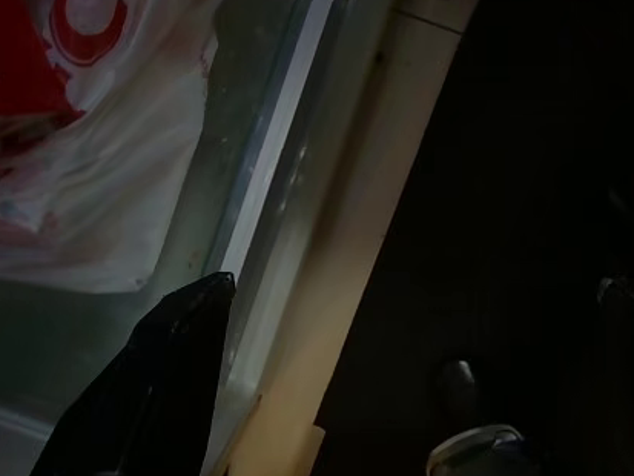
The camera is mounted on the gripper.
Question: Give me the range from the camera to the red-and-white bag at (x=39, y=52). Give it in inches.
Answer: 8.8 inches

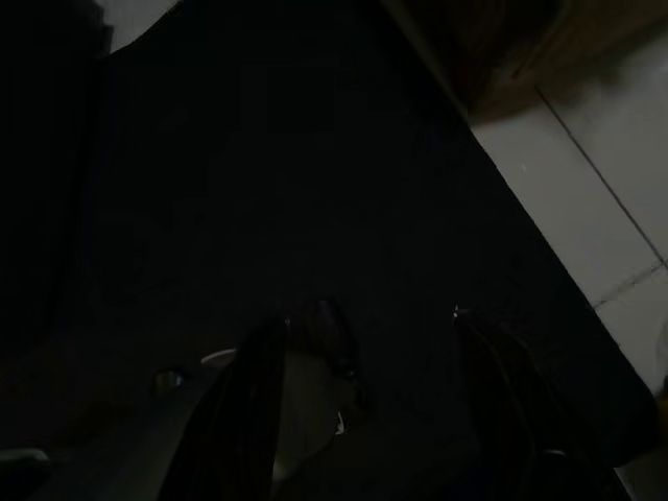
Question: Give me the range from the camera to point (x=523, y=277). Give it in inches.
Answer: 22.2 inches

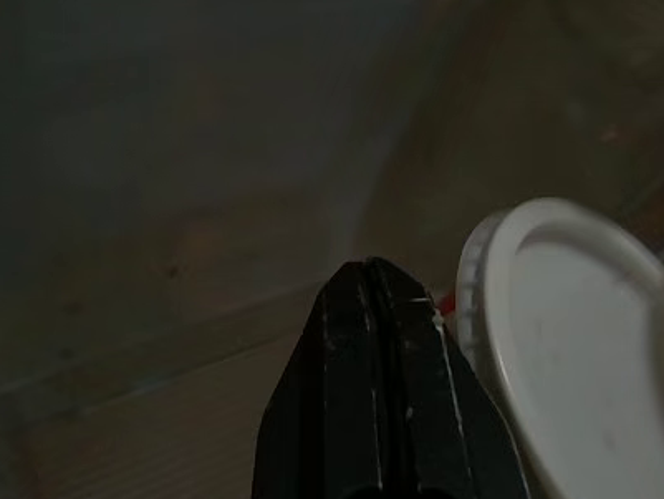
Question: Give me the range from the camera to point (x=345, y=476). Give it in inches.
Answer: 2.7 inches

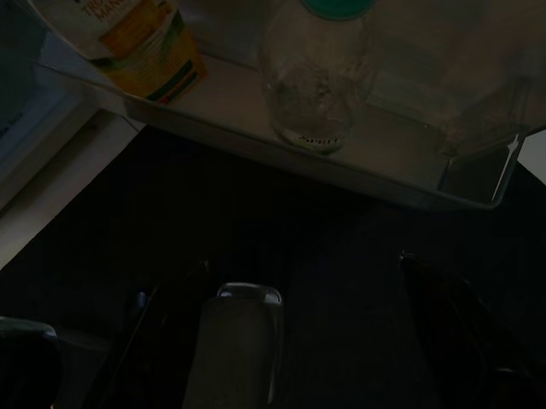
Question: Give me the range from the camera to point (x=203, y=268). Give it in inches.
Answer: 5.1 inches

